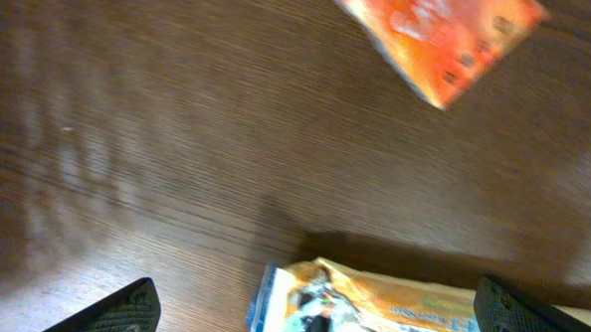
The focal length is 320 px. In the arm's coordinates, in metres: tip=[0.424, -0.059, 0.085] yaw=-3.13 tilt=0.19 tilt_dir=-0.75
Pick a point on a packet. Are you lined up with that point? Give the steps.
Packet: pixel (443, 39)
Going straight down, the gripper lands at: (340, 188)
Gap right in the image ≈ 0.039 m
Gap up in the image ≈ 0.074 m
Image right, in the arm's axes = (cos(yaw), sin(yaw)) = (cos(-3.13), sin(-3.13)) = (-1.000, -0.012)
Image up, in the arm's axes = (-sin(yaw), cos(yaw)) = (0.012, -1.000)
Move = gap right * image right + gap up * image up = 0.039 * (-1.000, -0.012) + 0.074 * (0.012, -1.000) = (-0.038, -0.074) m
Goal = tip + move = (0.424, -0.059) + (-0.038, -0.074) = (0.386, -0.133) m
Length of the move = sqrt((-0.038)^2 + (-0.074)^2) = 0.083 m
Lined up (within 0.02 m)? 0.083 >= 0.02, so no
